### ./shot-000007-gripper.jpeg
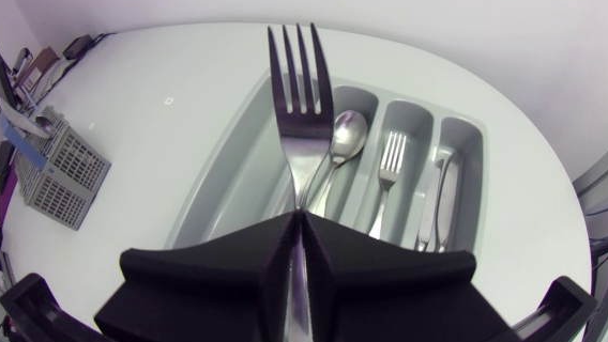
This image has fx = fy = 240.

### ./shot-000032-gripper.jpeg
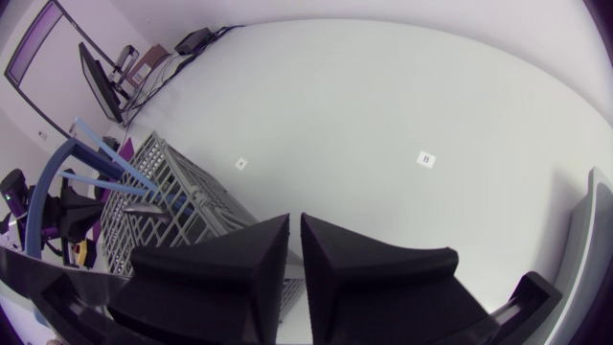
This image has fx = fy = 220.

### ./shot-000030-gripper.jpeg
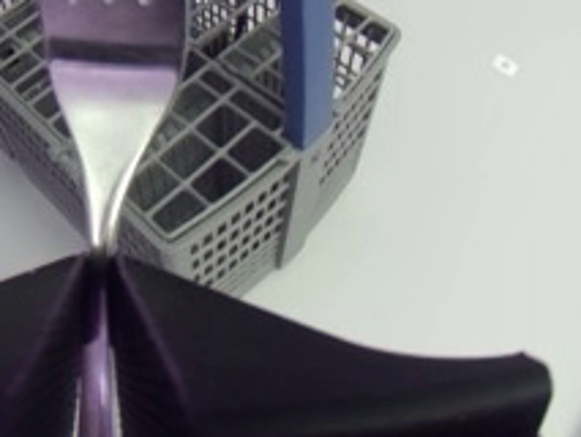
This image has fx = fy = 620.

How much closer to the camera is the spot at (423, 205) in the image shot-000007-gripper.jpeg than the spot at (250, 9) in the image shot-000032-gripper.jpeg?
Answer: 0.330 m
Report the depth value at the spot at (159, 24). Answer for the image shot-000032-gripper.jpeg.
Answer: about 1.098 m
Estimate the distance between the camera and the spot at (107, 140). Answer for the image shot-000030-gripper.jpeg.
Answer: about 0.107 m
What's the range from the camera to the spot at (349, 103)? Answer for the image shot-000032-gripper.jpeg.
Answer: about 0.274 m
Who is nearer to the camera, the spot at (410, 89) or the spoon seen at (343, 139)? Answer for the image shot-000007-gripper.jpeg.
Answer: the spoon seen at (343, 139)
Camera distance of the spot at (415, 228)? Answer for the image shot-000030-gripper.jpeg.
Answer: about 0.364 m
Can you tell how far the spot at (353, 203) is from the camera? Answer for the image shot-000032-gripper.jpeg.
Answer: about 0.208 m
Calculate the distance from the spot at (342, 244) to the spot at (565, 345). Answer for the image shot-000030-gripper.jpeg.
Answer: about 0.150 m
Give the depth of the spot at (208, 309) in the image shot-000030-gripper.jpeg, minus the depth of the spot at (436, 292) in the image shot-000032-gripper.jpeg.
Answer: 0.039 m
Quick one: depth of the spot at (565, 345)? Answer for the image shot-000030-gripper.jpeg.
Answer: about 0.333 m
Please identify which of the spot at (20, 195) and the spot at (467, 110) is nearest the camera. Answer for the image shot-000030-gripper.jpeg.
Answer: the spot at (20, 195)
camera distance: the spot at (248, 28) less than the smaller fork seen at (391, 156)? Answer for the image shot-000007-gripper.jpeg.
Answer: no
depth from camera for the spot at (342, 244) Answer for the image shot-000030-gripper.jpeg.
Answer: about 0.356 m
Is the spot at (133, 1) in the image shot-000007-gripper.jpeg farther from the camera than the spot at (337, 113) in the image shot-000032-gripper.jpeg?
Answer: yes
